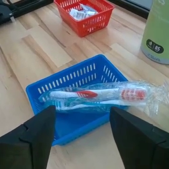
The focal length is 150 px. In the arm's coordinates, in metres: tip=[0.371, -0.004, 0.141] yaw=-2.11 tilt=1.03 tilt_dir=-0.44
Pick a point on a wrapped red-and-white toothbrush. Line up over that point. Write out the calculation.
Wrapped red-and-white toothbrush: at (103, 96)
Going straight down, the gripper lands at: (94, 160)
Offset right in the image ≈ 0.021 m
Offset up in the image ≈ 0.068 m
Image right, in the arm's axes = (cos(yaw), sin(yaw)) = (cos(-2.11), sin(-2.11)) = (-0.513, -0.858)
Image up, in the arm's axes = (-sin(yaw), cos(yaw)) = (0.858, -0.513)
Move = offset right × image right + offset up × image up = 0.021 × (-0.513, -0.858) + 0.068 × (0.858, -0.513) = (0.048, -0.053) m
Goal = tip + move = (0.371, -0.004) + (0.048, -0.053) = (0.419, -0.057) m
Length of the move = √(0.048² + (-0.053)²) = 0.072 m
Lined up to begin with (within 0.02 m)? 0.072 ≥ 0.02, so no
